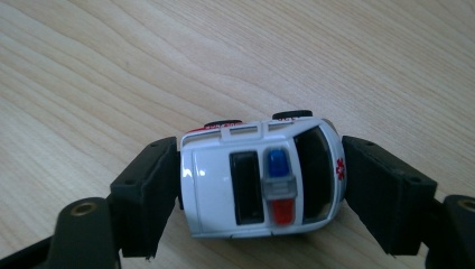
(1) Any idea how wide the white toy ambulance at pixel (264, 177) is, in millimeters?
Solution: 52 mm
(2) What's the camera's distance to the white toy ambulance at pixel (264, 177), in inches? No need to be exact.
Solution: 3 in
